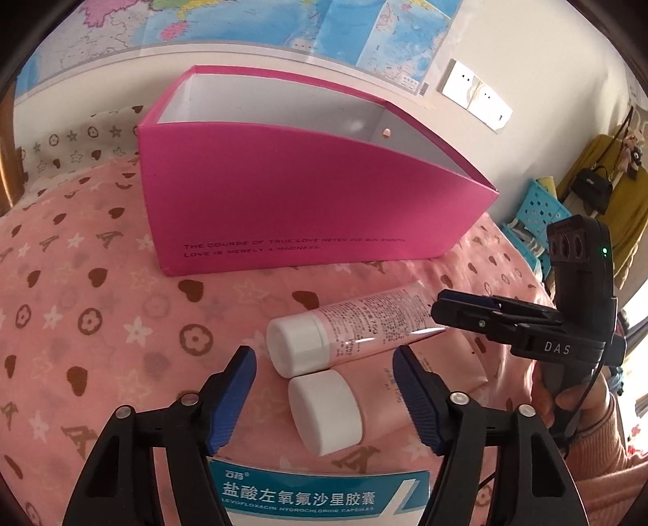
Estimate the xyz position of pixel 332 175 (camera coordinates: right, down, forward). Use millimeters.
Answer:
(4, -60, 129)

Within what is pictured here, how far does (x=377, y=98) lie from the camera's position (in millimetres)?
294

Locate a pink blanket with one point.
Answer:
[93,291]

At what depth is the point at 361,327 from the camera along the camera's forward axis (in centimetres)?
13.9

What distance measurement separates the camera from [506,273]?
31.4 centimetres

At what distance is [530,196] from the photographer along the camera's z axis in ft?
2.03

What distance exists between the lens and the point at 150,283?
139mm

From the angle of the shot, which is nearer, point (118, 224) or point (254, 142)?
point (254, 142)

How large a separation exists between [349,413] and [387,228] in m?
0.14

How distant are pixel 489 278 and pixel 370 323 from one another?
0.792 ft

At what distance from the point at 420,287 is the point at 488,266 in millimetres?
185

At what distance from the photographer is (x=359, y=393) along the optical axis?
111 mm

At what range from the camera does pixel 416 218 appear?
0.19 meters

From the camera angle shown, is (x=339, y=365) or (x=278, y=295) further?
(x=278, y=295)

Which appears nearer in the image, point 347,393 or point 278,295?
point 347,393

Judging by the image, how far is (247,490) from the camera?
0.08 meters

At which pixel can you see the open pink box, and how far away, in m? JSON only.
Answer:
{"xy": [308, 210], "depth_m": 0.146}

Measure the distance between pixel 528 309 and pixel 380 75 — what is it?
39.2cm

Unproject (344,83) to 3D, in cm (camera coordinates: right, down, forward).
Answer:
(3.1, -31.3, 29.3)
